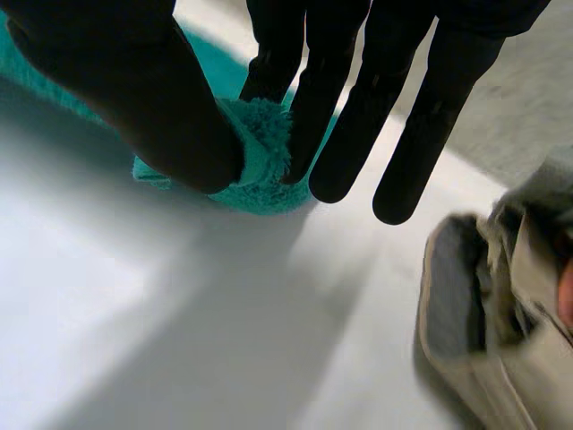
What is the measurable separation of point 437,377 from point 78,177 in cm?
23.8

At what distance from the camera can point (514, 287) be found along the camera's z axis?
8.23 inches

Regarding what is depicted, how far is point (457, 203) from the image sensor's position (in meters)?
0.388

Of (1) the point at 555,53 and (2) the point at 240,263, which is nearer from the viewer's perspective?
(2) the point at 240,263

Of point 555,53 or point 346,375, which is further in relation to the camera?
point 555,53

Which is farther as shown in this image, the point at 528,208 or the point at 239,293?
the point at 528,208

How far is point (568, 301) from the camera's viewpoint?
0.202 m

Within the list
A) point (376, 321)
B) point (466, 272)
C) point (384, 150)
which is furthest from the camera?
point (384, 150)

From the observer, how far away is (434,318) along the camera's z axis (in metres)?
0.231

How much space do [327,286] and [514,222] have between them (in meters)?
0.156

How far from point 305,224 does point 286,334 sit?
83 mm

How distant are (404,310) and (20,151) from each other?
0.246 metres

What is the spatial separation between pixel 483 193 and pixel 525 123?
0.161 m

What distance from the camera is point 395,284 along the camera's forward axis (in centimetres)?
24.5

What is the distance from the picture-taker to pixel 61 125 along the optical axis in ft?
0.697

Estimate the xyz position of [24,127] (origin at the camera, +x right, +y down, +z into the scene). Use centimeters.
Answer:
(-14.8, -4.8, 20.0)

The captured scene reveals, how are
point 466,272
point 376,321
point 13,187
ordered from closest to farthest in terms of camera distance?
point 13,187, point 376,321, point 466,272

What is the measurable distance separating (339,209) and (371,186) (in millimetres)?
62

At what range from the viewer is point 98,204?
7.44 inches

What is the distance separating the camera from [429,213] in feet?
1.114

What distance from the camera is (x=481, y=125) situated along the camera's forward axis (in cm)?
55.6

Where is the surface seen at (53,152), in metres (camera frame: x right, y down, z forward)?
(-0.130, -0.034, 0.198)

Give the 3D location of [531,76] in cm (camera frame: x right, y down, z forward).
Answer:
(35.5, -19.4, 50.0)
